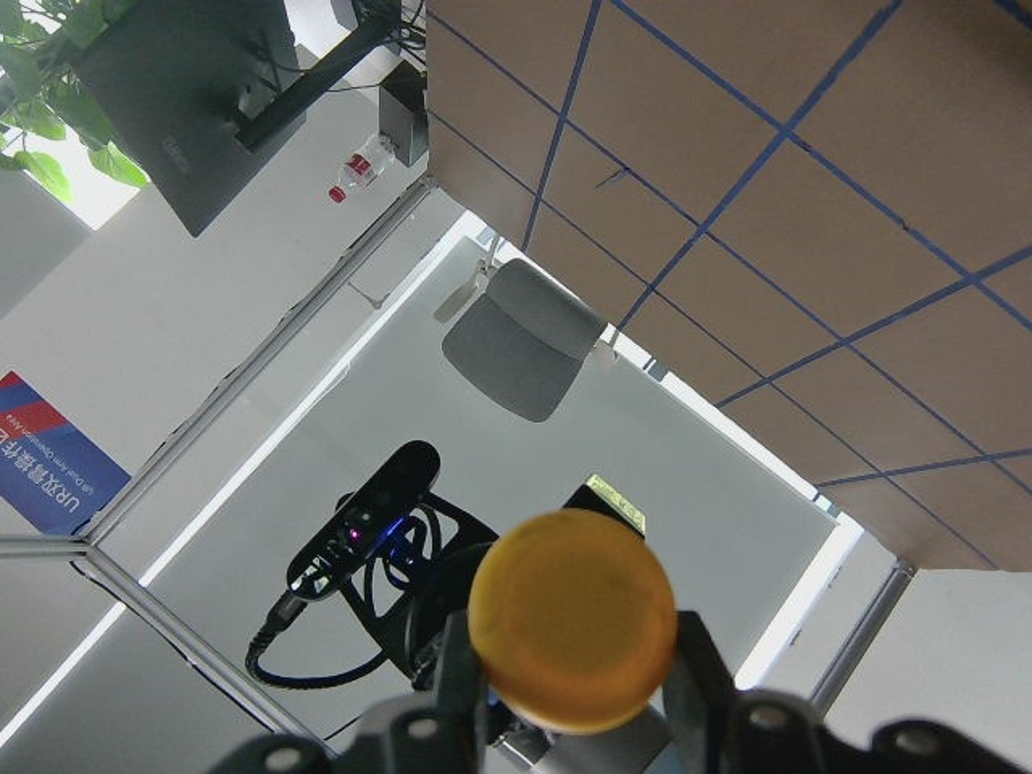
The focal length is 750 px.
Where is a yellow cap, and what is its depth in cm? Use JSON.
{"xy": [571, 597], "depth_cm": 15.2}
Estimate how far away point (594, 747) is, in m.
0.402
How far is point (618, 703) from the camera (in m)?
0.144
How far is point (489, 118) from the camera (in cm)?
112.6
